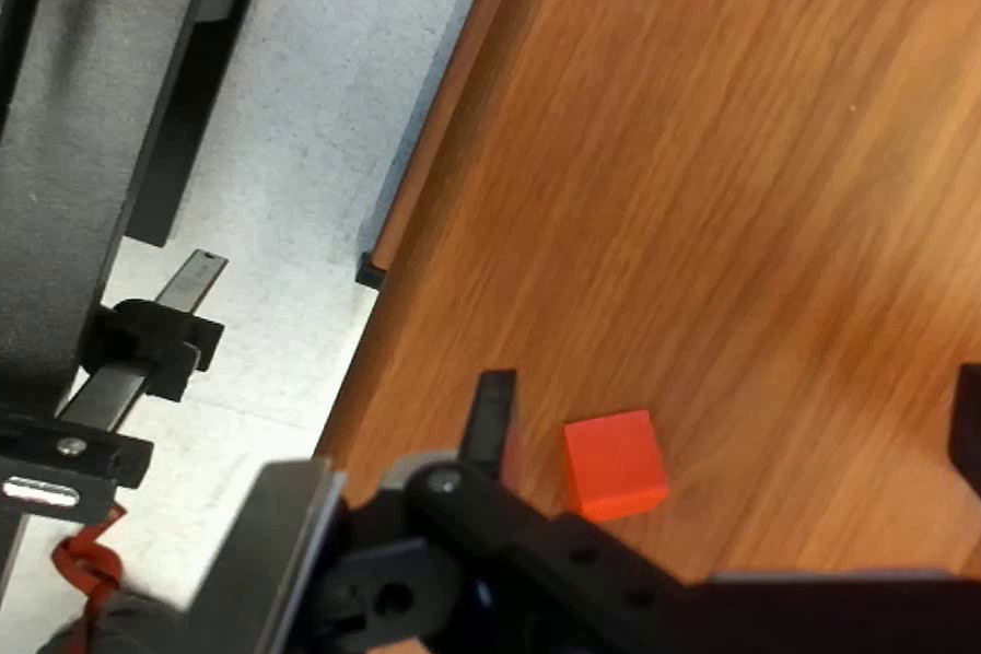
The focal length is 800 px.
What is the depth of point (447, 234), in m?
0.224
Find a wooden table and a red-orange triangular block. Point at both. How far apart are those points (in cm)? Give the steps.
Wooden table: pixel (779, 186), depth: about 25.0 cm
Red-orange triangular block: pixel (614, 464), depth: about 25.5 cm
Difference across the image: about 10.2 cm
Depth difference = 25.5 - 25.0 = 0.5 cm
Total distance = sqrt(difference across the image^2 + depth difference^2) = sqrt(10.2^2 + 0.5^2) = 10.2 cm
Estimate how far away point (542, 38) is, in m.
0.212
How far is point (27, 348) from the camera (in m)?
0.249
